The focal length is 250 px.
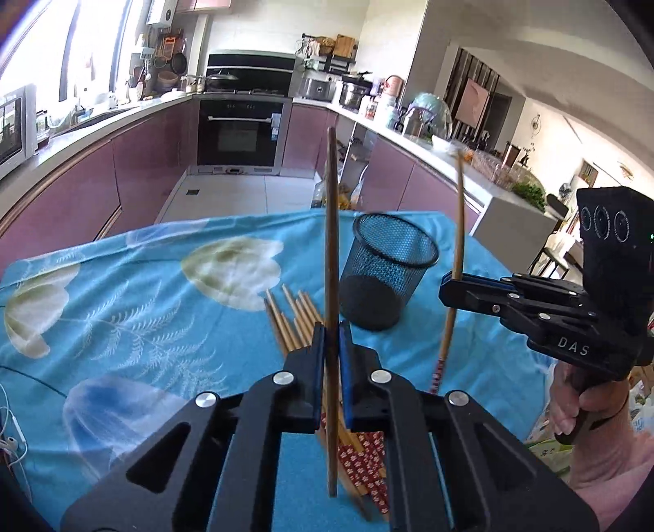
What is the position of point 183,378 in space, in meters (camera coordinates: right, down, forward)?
(-0.125, 0.098, 0.173)

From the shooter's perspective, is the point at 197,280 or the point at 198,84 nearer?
the point at 197,280

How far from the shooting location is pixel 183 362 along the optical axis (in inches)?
7.26

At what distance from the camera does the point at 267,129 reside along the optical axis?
2011 millimetres

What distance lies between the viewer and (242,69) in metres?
1.829

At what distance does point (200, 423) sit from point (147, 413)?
157 millimetres

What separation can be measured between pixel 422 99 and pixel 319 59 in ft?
4.795

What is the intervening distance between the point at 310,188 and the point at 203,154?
3.563 feet

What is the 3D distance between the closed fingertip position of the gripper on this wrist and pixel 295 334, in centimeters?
11.8

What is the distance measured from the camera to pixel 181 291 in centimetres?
24.0

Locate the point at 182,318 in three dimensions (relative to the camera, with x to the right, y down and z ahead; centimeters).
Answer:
(-14.8, 5.4, 21.7)

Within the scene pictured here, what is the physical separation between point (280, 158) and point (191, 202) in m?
0.970

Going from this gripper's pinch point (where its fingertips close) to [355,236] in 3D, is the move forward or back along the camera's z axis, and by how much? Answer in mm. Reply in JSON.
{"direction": "forward", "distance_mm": 92}

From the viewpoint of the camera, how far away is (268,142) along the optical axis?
2099 millimetres

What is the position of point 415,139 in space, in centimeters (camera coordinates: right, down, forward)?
(41.6, -60.7, 106.8)

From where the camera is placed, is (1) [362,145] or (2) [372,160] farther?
(1) [362,145]

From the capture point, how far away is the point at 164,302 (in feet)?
0.732

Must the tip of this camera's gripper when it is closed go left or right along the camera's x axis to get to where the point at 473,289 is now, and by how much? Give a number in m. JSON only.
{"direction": "right", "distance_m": 0.092}

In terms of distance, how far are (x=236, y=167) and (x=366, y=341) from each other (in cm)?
236.4

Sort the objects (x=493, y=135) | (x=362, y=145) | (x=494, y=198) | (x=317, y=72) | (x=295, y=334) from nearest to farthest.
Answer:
(x=295, y=334) → (x=494, y=198) → (x=362, y=145) → (x=317, y=72) → (x=493, y=135)

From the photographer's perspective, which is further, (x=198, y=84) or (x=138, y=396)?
(x=198, y=84)

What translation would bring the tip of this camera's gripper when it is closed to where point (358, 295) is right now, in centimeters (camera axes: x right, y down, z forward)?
(2.7, -0.6, 10.5)

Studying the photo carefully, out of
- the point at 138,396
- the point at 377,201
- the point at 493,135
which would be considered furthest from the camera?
the point at 493,135

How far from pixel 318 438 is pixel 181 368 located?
0.429 ft

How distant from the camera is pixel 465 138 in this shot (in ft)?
10.209

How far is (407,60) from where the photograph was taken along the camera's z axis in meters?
1.311

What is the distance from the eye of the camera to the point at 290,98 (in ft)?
6.099
